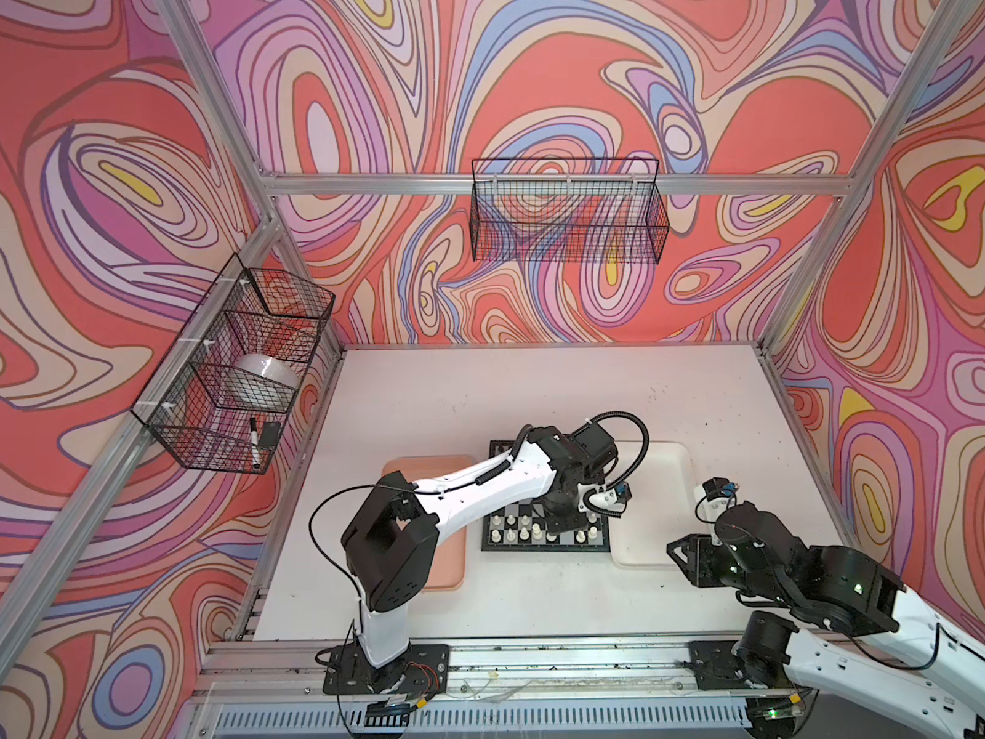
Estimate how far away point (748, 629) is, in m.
0.69
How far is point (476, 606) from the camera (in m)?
0.84
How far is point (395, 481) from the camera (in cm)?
48.8
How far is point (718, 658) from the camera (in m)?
0.75
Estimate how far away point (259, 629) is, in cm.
79.2
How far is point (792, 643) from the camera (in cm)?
64.3
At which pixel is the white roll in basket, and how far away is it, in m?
(261, 380), 0.711 m
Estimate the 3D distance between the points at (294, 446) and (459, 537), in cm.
48.3
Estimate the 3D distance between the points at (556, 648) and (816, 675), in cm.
38.7
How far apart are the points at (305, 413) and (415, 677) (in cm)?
66.7
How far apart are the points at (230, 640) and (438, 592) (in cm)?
38.4
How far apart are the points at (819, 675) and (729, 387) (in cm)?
68.7
